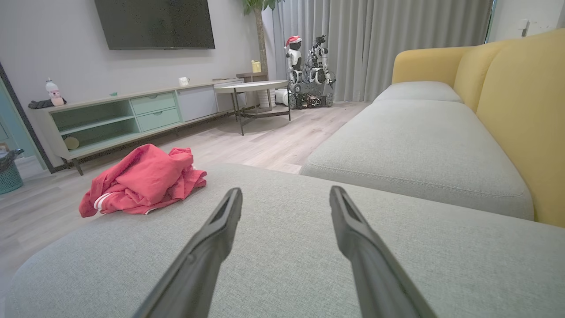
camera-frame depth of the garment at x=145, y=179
approx. 40.5 centimeters

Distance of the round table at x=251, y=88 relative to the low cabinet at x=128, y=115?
approx. 113.9 centimeters

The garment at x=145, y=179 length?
approx. 24.9 centimeters

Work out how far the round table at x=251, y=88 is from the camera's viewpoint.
approx. 209.6 centimeters

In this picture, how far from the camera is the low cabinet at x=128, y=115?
approx. 191.1 centimeters

